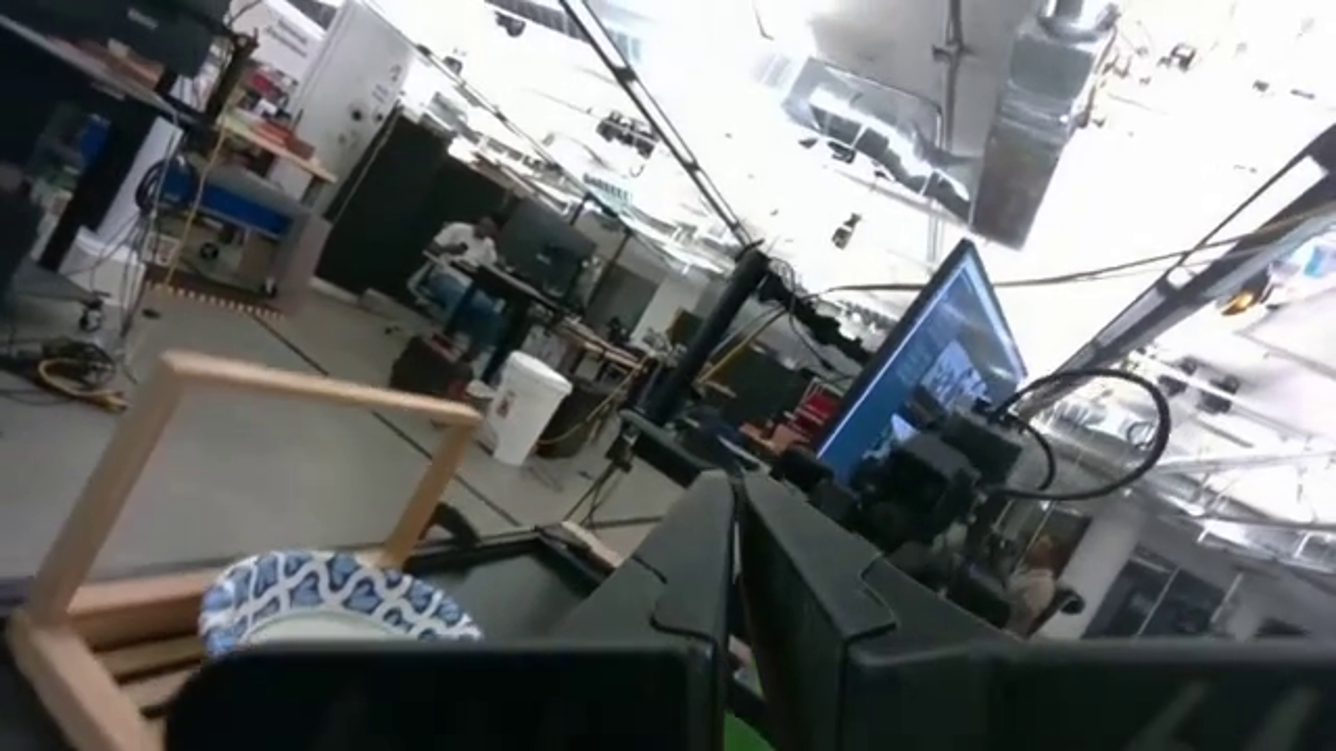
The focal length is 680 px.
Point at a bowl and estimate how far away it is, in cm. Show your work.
Pixel: (289, 595)
Edge pixels: (201, 606), (441, 591)
Span in the image = sqrt((441 - 201)^2 + (606 - 591)^2) = 240 px
True span: about 15.9 cm
Depth = focal length * true span / span in the image = 680 * 15.9 / 240 = 45.0 cm
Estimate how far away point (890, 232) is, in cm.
520.6
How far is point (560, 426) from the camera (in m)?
4.787
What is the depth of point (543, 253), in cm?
502.8
